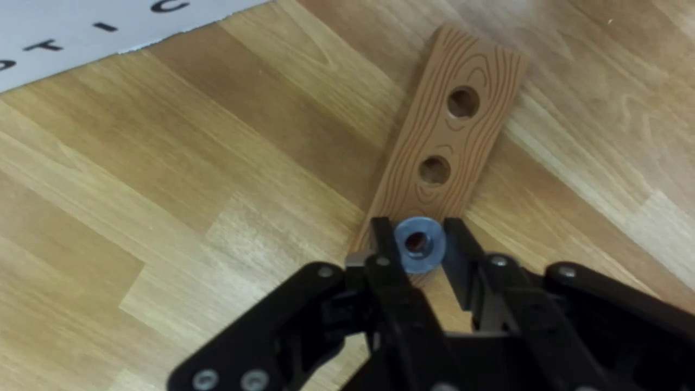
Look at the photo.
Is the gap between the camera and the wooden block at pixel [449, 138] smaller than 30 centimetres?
Yes
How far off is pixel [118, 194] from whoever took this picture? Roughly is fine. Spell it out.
Eighteen centimetres
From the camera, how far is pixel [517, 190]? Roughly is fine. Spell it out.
Eighteen centimetres
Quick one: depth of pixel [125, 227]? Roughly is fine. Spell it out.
Eighteen centimetres
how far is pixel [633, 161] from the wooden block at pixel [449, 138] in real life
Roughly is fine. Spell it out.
Nine centimetres
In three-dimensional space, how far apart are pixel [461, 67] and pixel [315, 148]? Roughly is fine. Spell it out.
Seven centimetres
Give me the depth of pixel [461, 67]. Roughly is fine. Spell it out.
Seventeen centimetres
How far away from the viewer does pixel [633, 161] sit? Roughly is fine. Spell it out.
Eighteen centimetres
